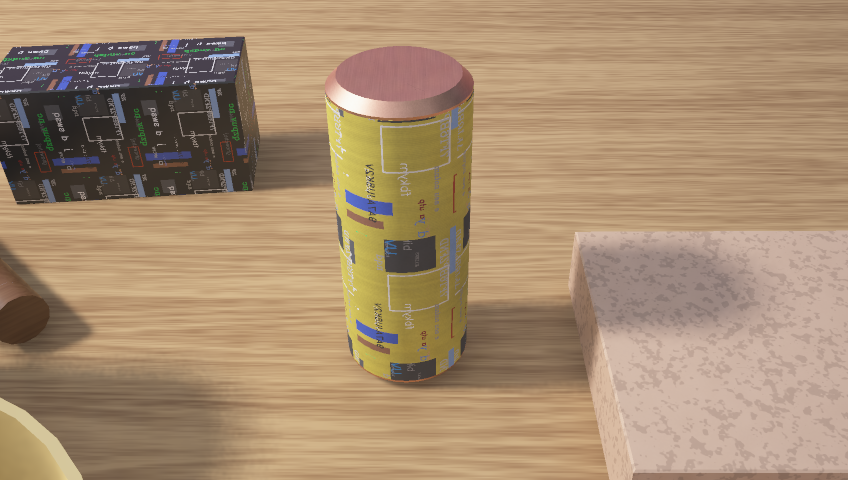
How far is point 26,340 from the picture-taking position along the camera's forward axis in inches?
14.34

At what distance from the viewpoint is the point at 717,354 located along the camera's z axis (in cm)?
30.8

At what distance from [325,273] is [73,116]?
6.36 inches

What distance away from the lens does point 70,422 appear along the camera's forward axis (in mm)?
328

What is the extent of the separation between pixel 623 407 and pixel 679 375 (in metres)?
0.029

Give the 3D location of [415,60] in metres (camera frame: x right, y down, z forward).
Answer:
(-0.003, -0.065, 0.288)

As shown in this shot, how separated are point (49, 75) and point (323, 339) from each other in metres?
0.216

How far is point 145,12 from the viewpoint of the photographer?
689 millimetres

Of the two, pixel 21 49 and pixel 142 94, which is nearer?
pixel 142 94

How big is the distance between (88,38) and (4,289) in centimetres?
35.3

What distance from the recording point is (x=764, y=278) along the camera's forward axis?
344 millimetres

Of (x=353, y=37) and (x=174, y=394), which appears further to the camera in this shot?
(x=353, y=37)

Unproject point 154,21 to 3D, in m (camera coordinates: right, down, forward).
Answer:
(-0.227, -0.184, 0.673)

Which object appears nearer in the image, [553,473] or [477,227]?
[553,473]

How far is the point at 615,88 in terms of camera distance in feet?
1.852

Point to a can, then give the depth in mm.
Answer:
(403, 206), 284 mm

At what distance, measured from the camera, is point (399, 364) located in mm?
332

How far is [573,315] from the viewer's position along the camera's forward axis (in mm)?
376
